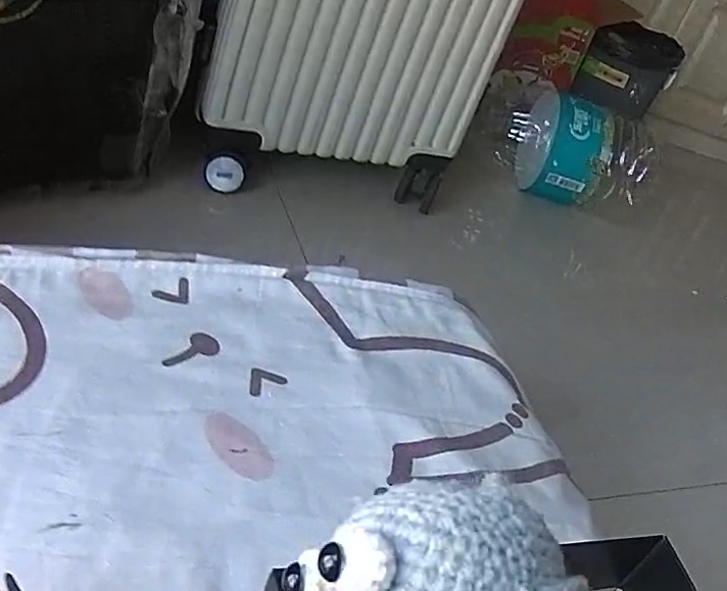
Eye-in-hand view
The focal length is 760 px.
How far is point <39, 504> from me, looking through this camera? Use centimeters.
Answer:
Approximately 32.7 cm.
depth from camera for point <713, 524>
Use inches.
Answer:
The camera is 28.3 in from point <713, 524>.
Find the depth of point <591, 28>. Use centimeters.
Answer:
I'd estimate 125.7 cm.
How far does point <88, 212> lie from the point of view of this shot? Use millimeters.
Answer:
Close to 817 mm.
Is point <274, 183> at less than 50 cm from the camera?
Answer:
No
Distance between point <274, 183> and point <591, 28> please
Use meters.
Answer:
Looks like 0.670 m.
